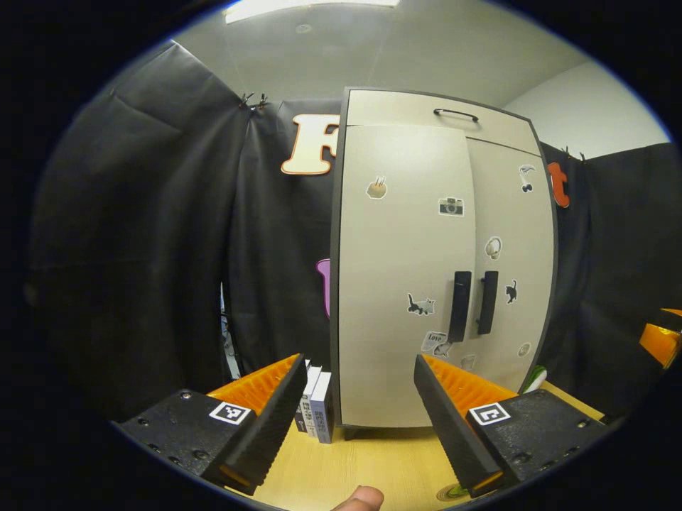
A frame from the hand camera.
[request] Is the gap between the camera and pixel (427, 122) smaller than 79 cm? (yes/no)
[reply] yes
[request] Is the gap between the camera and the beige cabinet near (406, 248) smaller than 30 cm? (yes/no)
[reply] no
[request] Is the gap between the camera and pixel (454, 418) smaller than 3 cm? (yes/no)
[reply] no
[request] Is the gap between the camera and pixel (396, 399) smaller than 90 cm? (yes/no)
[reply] yes
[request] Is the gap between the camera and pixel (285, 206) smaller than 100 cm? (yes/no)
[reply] yes
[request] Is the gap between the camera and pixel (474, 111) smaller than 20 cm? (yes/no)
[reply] no
